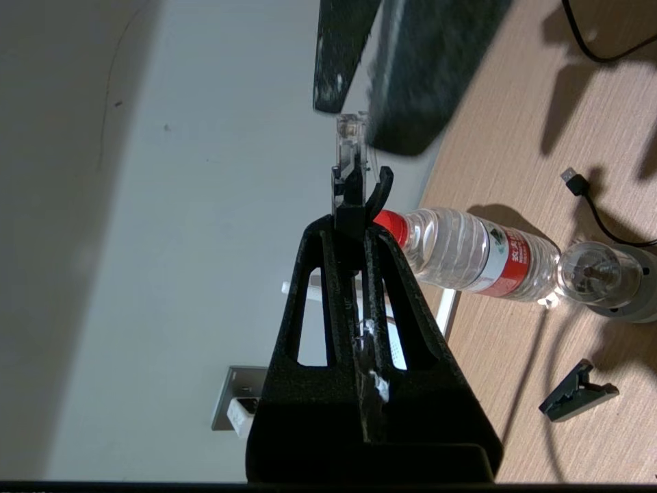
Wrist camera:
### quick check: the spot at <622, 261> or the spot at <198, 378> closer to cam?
the spot at <622, 261>

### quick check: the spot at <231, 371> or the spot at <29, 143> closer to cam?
the spot at <29, 143>

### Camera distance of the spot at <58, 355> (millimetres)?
417mm

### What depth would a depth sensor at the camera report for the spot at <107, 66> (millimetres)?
366mm

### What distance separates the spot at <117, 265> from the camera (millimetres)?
420mm

